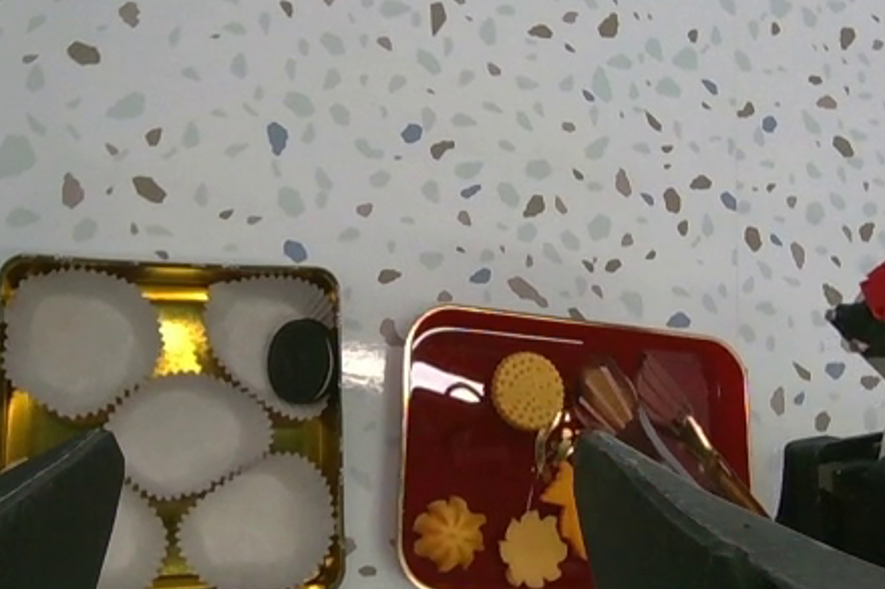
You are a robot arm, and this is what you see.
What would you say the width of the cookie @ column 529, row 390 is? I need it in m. That'd be about 0.047 m.
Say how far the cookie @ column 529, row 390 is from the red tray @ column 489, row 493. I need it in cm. Roughly 6.7 cm.
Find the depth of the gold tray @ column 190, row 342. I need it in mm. The gold tray @ column 190, row 342 sits about 421 mm away.
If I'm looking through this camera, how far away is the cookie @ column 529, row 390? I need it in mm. About 484 mm from the camera.
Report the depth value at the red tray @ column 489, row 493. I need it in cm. The camera is 47.2 cm from the red tray @ column 489, row 493.
